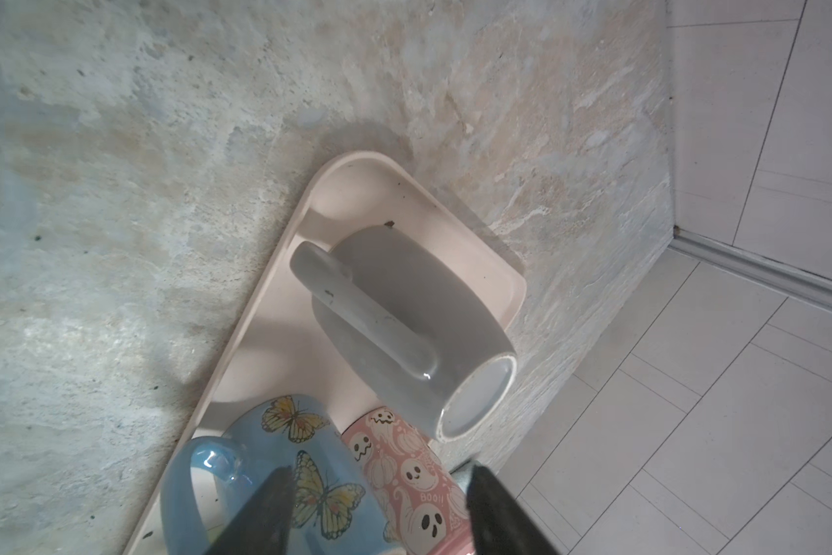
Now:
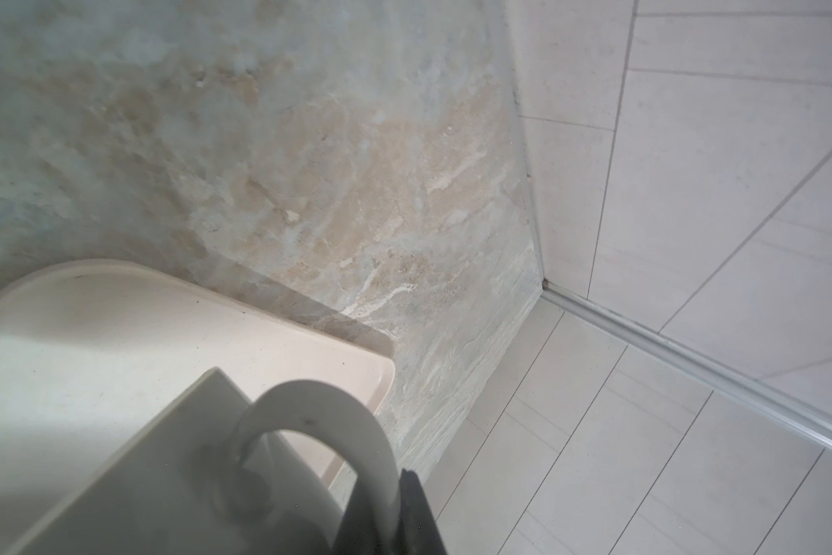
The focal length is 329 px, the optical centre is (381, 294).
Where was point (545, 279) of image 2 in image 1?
[676, 225]
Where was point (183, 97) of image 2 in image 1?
[420, 25]
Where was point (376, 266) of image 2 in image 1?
[521, 184]
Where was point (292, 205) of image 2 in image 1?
[470, 119]
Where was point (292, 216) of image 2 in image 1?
[468, 128]
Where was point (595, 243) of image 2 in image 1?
[753, 170]
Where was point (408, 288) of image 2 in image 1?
[543, 211]
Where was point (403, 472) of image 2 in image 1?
moved
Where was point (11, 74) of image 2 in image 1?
[342, 15]
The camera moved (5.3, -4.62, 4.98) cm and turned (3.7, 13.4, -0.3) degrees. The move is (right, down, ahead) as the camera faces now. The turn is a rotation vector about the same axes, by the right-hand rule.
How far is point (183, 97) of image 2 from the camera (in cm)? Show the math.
Match in image 1: (420, 25)
Lens distortion: small, but non-square pixels can throw off triangulation
Depth by eye ≈ 12.1 cm
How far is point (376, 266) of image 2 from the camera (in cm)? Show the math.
Match in image 1: (521, 184)
Lens distortion: small
With the camera's turn undone = (521, 184) rotated by (-3.7, -13.4, 0.3) degrees = (436, 214)
Shift in x = 436 − 376 = 60 px
Pixels from centre = 436 − 381 = 55 px
Depth = (focal length × move right − pixels from centre × move ahead) ÷ shift = (329 × 5.3 − 55 × 4.98) ÷ 60 = (1743.7 − 273.9) ÷ 60 = 1469.8 ÷ 60 = 24.5 cm
